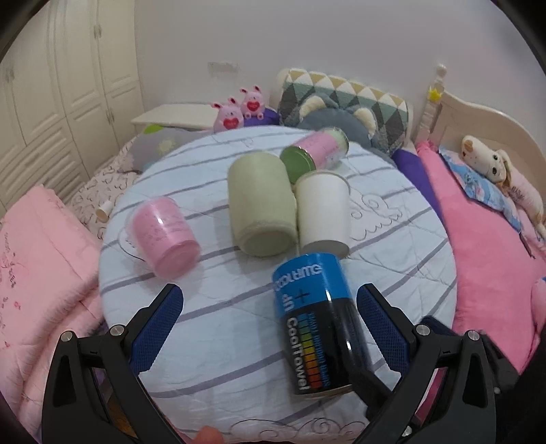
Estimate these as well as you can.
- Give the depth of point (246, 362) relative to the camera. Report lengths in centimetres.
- ~15.2 cm
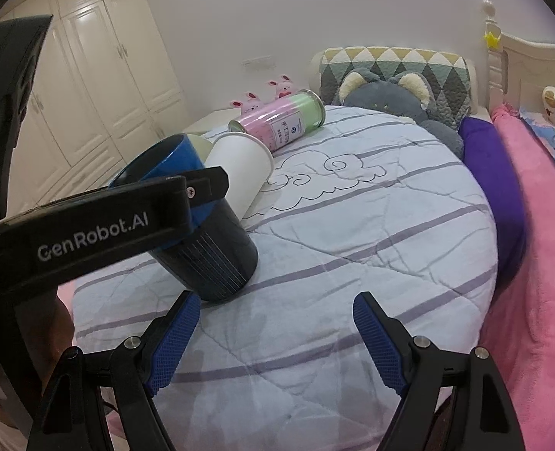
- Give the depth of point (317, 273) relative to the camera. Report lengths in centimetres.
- ~16.0 cm
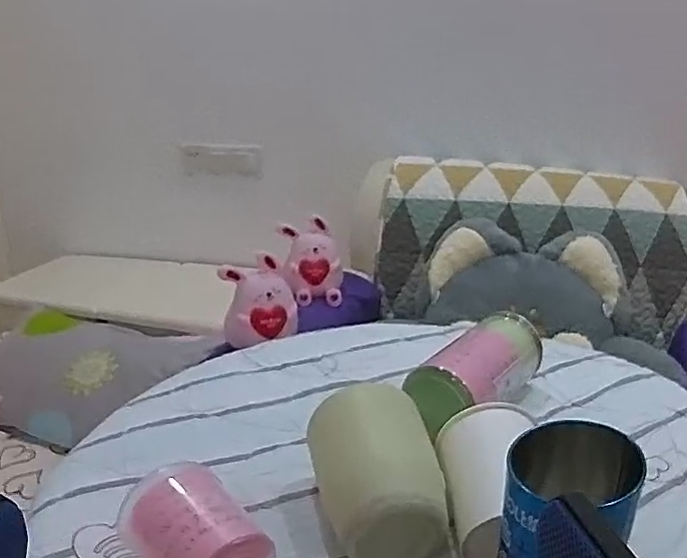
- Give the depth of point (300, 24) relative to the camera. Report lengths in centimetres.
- ~139.9 cm
